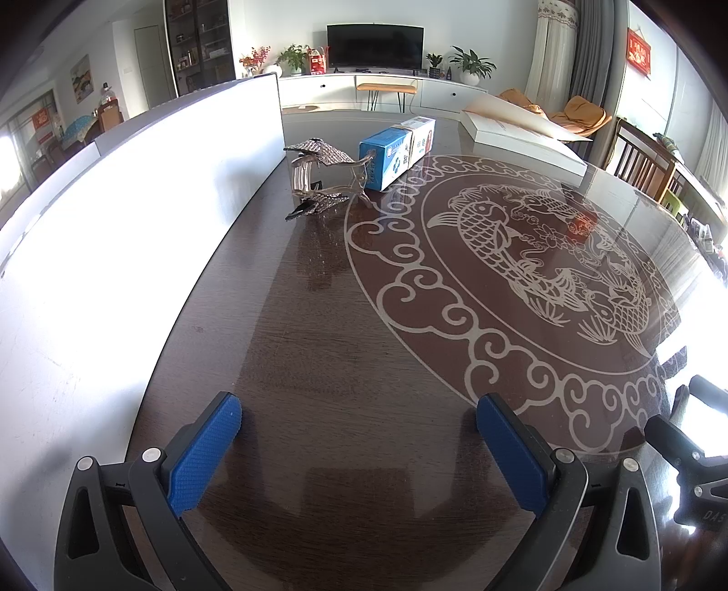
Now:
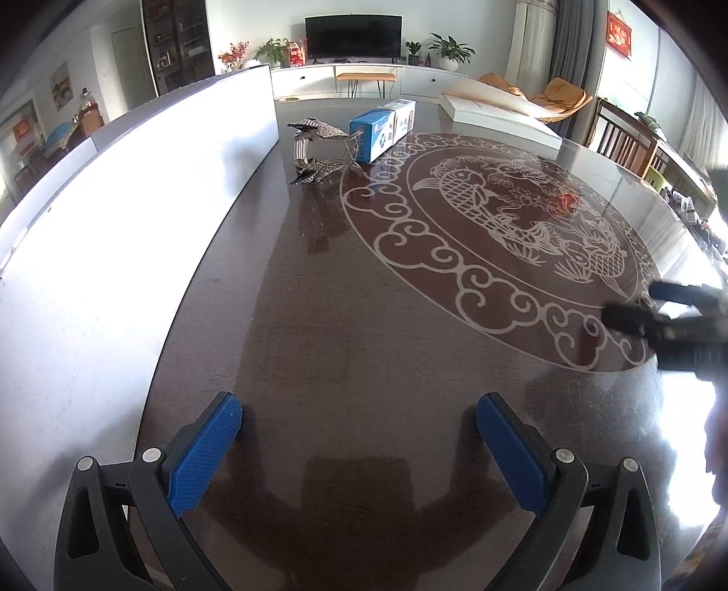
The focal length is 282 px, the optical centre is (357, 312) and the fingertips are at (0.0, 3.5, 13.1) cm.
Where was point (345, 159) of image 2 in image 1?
[352, 188]
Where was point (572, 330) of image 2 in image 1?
[589, 406]
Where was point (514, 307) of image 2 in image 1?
[530, 382]
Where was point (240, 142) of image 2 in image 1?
[238, 163]
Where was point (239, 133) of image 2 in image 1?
[238, 151]
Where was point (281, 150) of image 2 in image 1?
[288, 167]
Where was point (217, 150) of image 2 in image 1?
[211, 171]
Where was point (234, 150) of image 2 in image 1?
[229, 171]
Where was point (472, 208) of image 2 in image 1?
[493, 252]
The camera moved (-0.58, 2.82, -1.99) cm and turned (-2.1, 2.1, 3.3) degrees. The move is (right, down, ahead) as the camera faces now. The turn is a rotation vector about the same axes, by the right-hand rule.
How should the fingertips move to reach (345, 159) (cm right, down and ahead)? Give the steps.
Same point in image 1: (352, 188)
Lens distortion: too large to triangulate
Depth by eye ≈ 19.9 cm
Right of the camera ≈ -0.9 cm
Down from the camera ≈ -12.2 cm
From the fingertips = (right, down, depth) - fingertips = (-0.9, -12.2, 19.9) - (0.0, 3.5, 13.1) = (-0.9, -15.7, 6.8) cm
Between the fingers? no
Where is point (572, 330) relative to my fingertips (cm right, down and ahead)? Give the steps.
Same point in image 1: (589, 406)
Lens distortion: too large to triangulate
Depth by eye ≈ 13.2 cm
Right of the camera ≈ 12.9 cm
Down from the camera ≈ 1.0 cm
From the fingertips = (right, down, depth) - fingertips = (12.9, 1.0, 13.2) - (0.0, 3.5, 13.1) = (12.9, -2.5, 0.1) cm
Between the fingers? no
